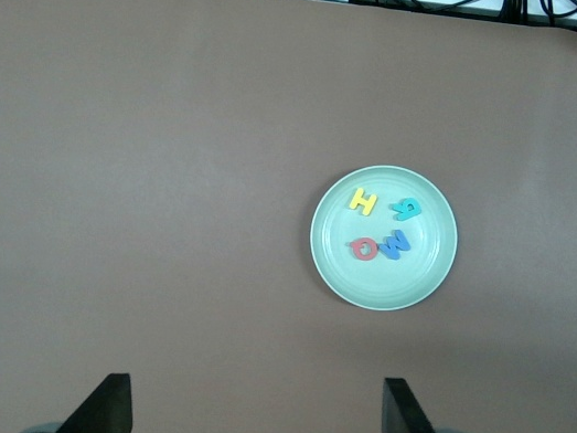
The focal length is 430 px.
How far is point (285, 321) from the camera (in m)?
0.621
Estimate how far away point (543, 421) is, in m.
0.603
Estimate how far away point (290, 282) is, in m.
0.620
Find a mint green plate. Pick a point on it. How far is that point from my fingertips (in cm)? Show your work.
Where the fingertips would meet: at (257, 398), depth ≈ 16.4 cm
Mint green plate: at (383, 284), depth ≈ 60.7 cm
Forward = object depth - fingertip depth = 60.7 - 16.4 = 44.3 cm
Right of the fingertips ≈ 15.0 cm
Down from the fingertips ≈ 0.5 cm
Total distance = √(forward² + right² + down²) = √(44.3² + 15.0² + 0.5²) = 46.8 cm
